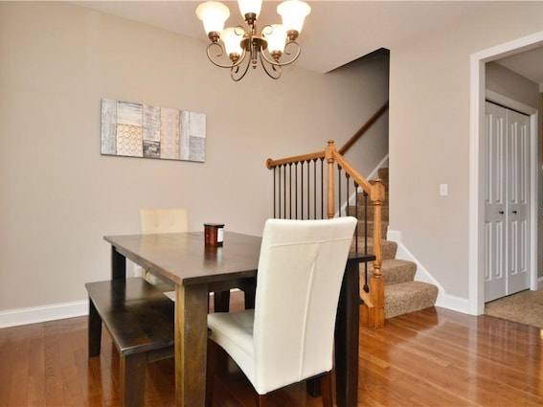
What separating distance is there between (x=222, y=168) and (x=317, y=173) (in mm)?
1459

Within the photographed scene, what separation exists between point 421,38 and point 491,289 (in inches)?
103

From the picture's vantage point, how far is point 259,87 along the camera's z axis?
3882mm

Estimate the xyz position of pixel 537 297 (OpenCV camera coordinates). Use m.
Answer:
(2.75, 0.97, 3.62)

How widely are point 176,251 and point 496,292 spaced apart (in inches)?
132

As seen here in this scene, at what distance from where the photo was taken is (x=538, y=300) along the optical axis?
11.5 feet

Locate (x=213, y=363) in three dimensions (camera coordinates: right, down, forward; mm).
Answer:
(-271, 739, 1562)

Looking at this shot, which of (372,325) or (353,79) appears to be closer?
(372,325)

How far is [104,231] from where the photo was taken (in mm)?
2962

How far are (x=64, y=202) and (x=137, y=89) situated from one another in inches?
47.1

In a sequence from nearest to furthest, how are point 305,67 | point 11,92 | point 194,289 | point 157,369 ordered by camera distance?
point 194,289 → point 157,369 → point 11,92 → point 305,67

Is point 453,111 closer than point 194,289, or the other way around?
point 194,289

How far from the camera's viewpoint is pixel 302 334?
1305 mm

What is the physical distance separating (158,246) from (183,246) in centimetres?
13

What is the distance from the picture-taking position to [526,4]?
9.21ft

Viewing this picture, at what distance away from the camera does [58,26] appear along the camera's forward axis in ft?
9.04

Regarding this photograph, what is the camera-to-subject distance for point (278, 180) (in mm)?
4040

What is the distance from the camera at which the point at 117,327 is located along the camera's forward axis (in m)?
1.48

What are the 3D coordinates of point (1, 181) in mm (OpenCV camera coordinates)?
(-2063, -168, 2526)

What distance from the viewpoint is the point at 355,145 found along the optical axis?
4.84 meters

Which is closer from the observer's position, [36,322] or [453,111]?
[36,322]

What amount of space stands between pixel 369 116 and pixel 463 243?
248cm

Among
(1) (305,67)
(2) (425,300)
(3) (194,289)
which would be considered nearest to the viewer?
(3) (194,289)
